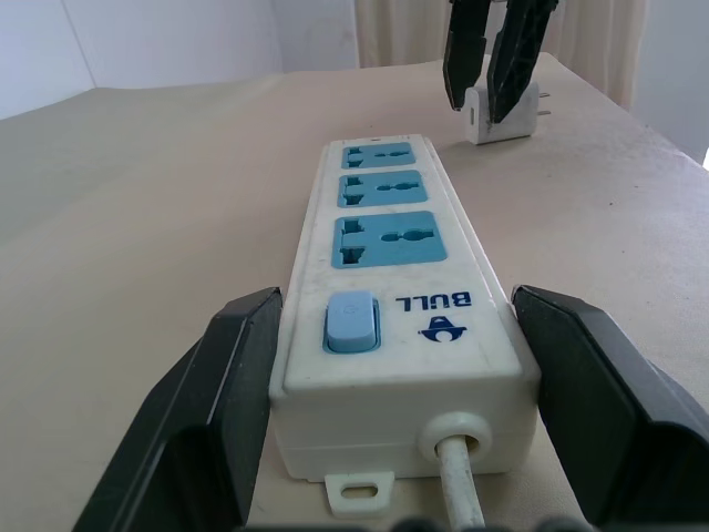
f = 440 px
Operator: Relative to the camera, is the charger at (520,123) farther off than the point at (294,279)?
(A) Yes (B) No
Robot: A
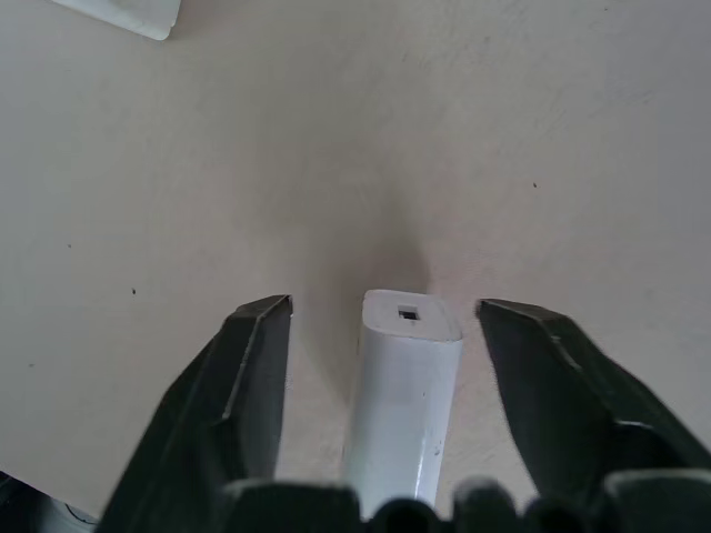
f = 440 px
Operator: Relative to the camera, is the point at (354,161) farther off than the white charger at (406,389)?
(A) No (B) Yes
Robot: B
